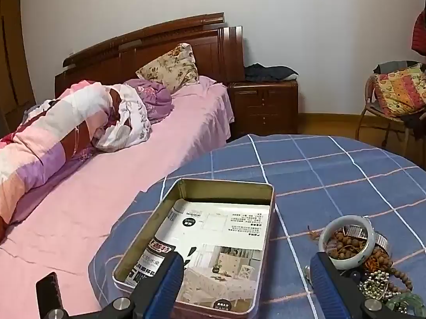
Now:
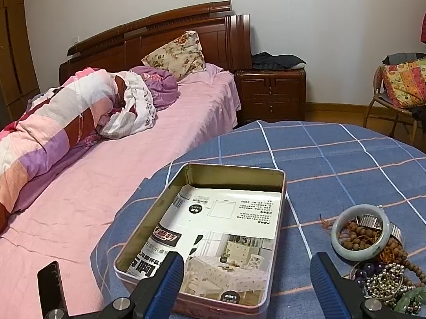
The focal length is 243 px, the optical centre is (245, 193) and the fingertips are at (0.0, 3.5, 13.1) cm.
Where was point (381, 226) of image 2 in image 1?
[366, 236]
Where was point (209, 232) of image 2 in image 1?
[202, 244]
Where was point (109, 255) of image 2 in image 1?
[107, 266]
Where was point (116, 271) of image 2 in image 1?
[115, 281]
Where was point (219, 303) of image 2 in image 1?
[212, 310]
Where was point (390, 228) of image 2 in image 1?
[375, 237]
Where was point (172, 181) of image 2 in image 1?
[166, 196]
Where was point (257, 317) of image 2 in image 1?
out of view
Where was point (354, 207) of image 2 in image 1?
[341, 218]
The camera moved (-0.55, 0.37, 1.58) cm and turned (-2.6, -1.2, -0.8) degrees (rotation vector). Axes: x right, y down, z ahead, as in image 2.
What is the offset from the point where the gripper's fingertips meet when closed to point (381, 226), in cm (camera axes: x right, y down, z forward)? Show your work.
Same point in image 1: (366, 236)
Lens distortion: too large to triangulate
Estimated depth ≈ 24.7 cm
Right of the camera ≈ 15.6 cm
Down from the camera ≈ 3.8 cm
Offset = (right, down, depth) - fingertips = (15.6, 3.8, 24.7) - (0.0, 3.5, 13.1) = (15.6, 0.3, 11.6) cm
If I closed now, would that point be between the fingertips? no
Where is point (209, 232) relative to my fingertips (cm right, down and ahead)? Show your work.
Same point in image 1: (202, 244)
Lens distortion: small
Without the rotation = (202, 244) rotated by (2.6, 1.2, 0.8) degrees = (207, 232)
Disparity in x = 207 - 209 = -2 px, too small to triangulate
Estimated depth ≈ 29.4 cm
Right of the camera ≈ -4.5 cm
Down from the camera ≈ 4.8 cm
Offset = (right, down, depth) - fingertips = (-4.5, 4.8, 29.4) - (0.0, 3.5, 13.1) = (-4.5, 1.3, 16.3) cm
If I closed now, would that point be between the fingertips? no
